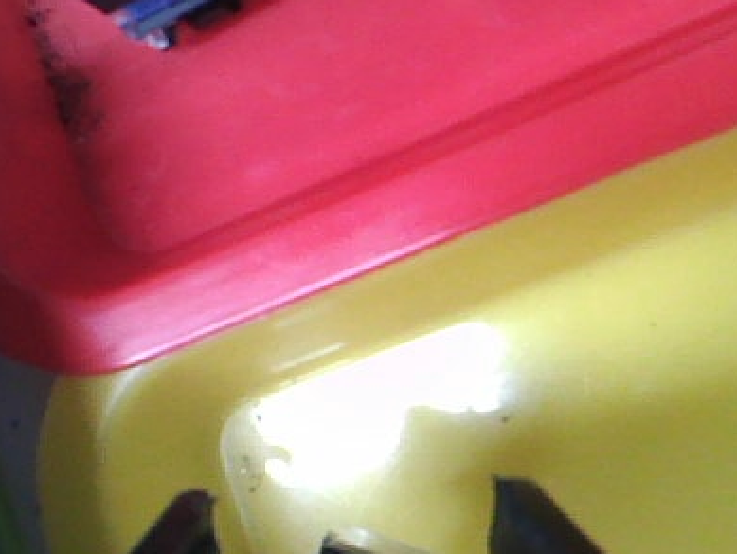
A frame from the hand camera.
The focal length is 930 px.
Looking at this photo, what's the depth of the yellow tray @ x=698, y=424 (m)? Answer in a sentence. The yellow tray @ x=698, y=424 appears at a camera distance of 0.176 metres.
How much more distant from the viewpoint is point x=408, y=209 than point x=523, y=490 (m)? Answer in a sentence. The difference in camera distance, point x=408, y=209 minus point x=523, y=490, is 0.045 metres.
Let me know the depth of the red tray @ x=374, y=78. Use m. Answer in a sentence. As far as I can tell, the red tray @ x=374, y=78 is 0.192 metres from the camera.
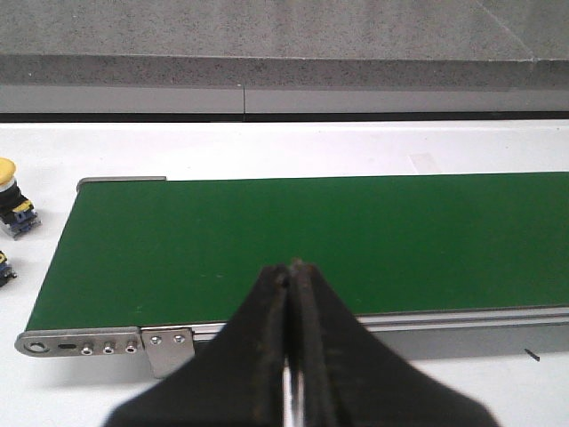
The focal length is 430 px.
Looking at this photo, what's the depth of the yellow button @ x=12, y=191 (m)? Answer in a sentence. The yellow button @ x=12, y=191 appears at a camera distance of 0.408 metres.
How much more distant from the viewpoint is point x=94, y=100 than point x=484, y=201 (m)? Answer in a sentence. The difference in camera distance, point x=94, y=100 minus point x=484, y=201, is 0.168 metres.
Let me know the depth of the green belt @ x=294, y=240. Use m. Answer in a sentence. As far as I can tell, the green belt @ x=294, y=240 is 0.360 metres from the camera.
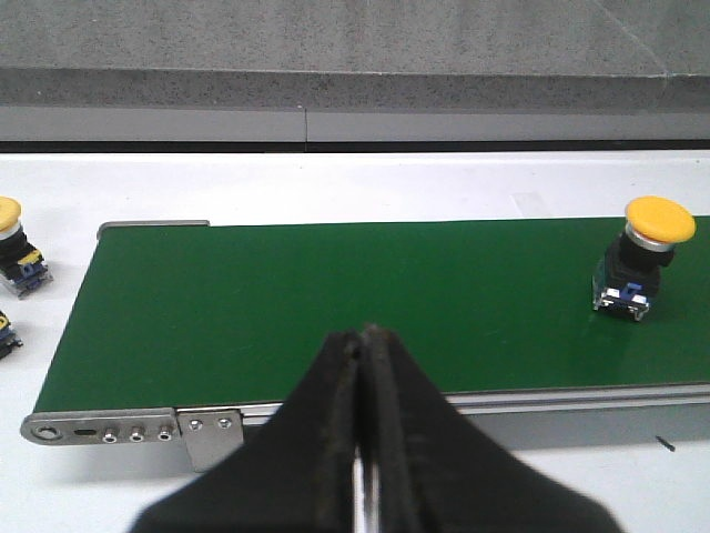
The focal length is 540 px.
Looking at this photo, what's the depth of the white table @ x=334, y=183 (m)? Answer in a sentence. The white table @ x=334, y=183 appears at a camera distance of 0.561 metres.
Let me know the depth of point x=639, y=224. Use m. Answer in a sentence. As far as I can tell, point x=639, y=224 is 0.325 metres from the camera.
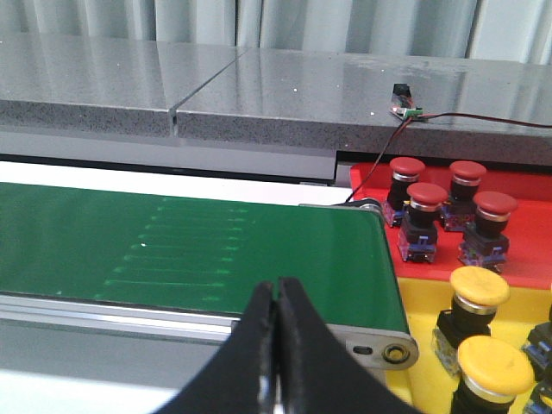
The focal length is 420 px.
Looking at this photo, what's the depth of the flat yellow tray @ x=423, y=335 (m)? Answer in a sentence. The flat yellow tray @ x=423, y=335 appears at a camera distance of 0.350 metres.
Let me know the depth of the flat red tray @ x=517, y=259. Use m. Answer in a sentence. As far as I can tell, the flat red tray @ x=517, y=259 is 0.445 metres from the camera.
